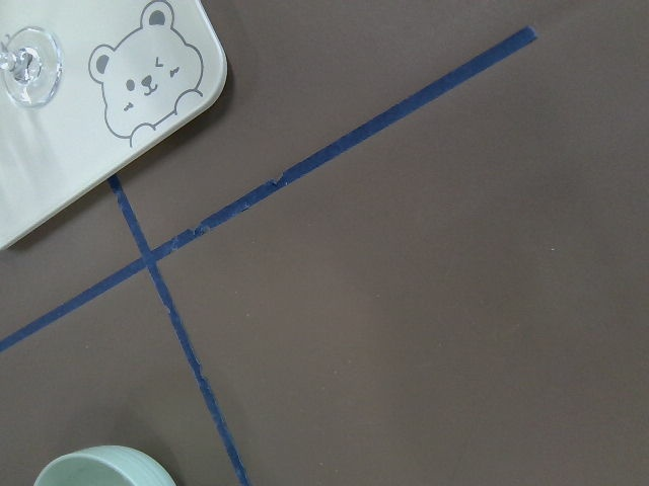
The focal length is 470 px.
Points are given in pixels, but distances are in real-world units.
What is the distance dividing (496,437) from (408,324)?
0.091 metres

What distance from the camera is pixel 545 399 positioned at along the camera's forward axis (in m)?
0.295

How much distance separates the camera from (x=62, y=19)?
1.317ft

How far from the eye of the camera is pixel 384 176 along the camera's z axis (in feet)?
1.049

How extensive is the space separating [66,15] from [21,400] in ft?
1.166

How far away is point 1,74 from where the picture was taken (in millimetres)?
427

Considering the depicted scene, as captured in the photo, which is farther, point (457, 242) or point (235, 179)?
point (235, 179)

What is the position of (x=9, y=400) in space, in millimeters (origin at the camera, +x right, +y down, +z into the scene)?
(-306, 154, 451)

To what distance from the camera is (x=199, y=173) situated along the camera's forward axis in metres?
0.367

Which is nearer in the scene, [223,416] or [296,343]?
[296,343]

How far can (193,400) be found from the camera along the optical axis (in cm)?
38.1

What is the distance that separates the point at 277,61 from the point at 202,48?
63 millimetres

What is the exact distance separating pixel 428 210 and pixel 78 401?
0.353m

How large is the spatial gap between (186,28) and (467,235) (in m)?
0.262

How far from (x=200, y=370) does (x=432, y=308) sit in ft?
0.633

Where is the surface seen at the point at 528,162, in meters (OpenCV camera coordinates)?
(0.126, -0.049, 0.290)

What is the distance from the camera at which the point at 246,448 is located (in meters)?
0.367

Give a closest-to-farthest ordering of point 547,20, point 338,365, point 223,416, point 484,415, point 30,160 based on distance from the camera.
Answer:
1. point 547,20
2. point 484,415
3. point 338,365
4. point 223,416
5. point 30,160

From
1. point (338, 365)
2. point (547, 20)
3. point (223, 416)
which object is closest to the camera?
point (547, 20)

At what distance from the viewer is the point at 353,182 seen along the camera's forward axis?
1.074ft

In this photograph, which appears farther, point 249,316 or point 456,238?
point 249,316

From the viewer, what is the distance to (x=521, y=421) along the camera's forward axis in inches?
11.82

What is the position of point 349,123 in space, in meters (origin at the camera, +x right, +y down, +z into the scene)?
(0.016, -0.082, 0.326)
